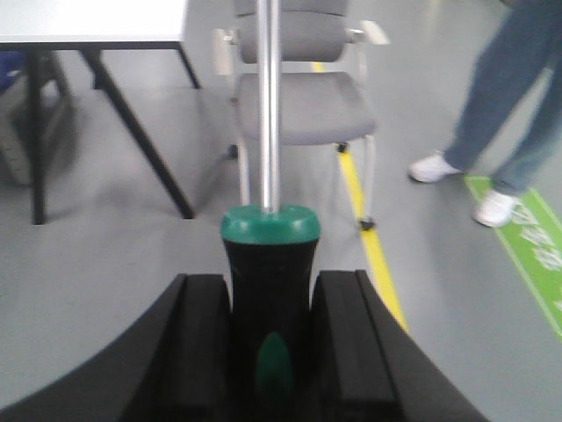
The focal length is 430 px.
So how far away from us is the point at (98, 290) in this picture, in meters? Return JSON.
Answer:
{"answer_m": 1.402}
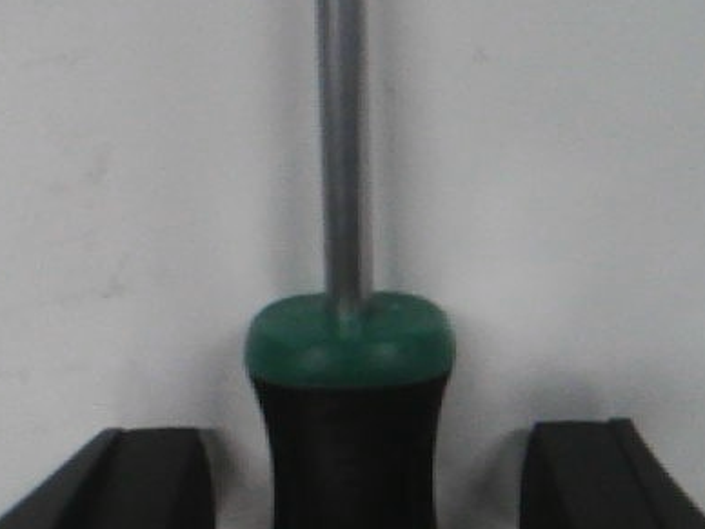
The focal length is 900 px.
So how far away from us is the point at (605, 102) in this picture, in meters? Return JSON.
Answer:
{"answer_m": 0.117}
